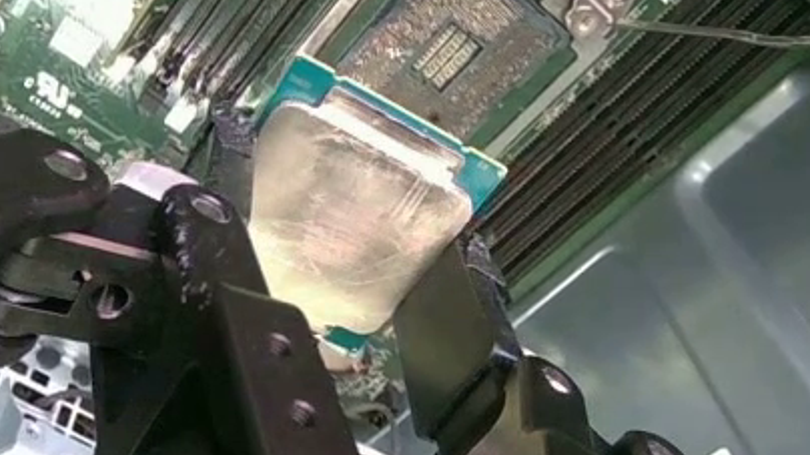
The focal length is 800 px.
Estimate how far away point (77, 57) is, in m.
0.253
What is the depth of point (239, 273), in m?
0.101
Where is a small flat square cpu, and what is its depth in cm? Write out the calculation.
Pixel: (357, 201)
Endpoints: (254, 152), (432, 261)
Size in the image = sqrt((432 - 254)**2 + (261 - 152)**2) = 209 px
True size ~ 4.0 cm
Depth = focal length * true size / size in the image = 800 * 4.0 / 209 = 15.3 cm
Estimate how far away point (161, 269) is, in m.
0.107
